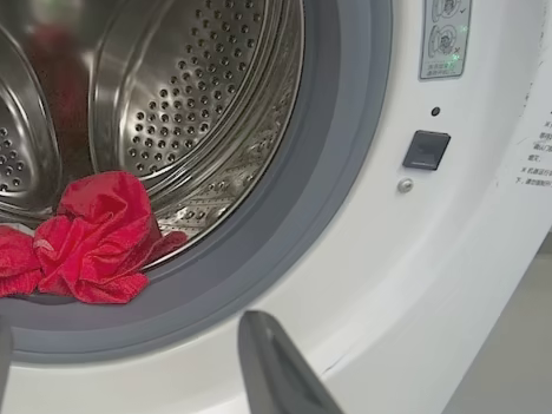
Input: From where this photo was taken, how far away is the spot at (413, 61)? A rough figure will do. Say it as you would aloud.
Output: thirteen inches
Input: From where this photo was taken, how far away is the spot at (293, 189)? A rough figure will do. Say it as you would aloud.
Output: thirteen inches
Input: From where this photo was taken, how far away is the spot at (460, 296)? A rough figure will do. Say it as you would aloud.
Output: fifteen inches
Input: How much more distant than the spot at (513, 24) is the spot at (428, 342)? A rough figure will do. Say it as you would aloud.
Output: three inches
